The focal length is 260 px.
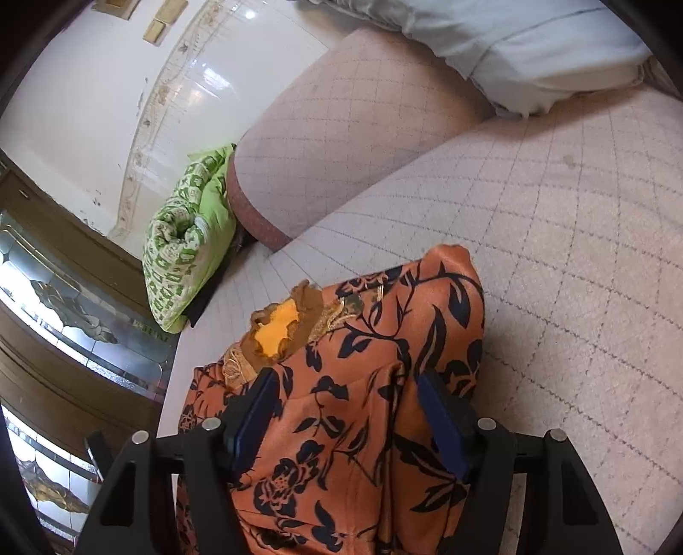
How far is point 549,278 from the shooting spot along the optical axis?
4.94 inches

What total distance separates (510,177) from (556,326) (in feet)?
0.47

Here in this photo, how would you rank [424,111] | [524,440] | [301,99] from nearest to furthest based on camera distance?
[524,440], [424,111], [301,99]

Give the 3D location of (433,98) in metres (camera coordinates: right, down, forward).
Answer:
(0.114, -0.259, 0.249)

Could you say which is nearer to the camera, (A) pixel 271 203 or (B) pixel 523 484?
(B) pixel 523 484

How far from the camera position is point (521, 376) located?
0.12m

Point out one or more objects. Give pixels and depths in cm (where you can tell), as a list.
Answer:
- grey-blue pillow (533,38)
- neckline (278,326): 28.6 cm
- garment (366,341)

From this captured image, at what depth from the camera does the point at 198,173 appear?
0.51 meters

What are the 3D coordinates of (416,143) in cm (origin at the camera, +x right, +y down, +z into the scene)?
(9.8, -21.6, 30.6)

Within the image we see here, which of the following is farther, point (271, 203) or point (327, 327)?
point (271, 203)

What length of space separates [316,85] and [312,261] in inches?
11.18

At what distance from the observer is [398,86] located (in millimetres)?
252

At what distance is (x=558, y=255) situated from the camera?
125 millimetres

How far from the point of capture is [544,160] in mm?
155

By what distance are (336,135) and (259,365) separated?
33.1 centimetres

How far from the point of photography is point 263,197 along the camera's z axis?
437mm

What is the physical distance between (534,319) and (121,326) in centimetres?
139.2

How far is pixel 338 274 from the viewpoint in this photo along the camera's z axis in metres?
0.29
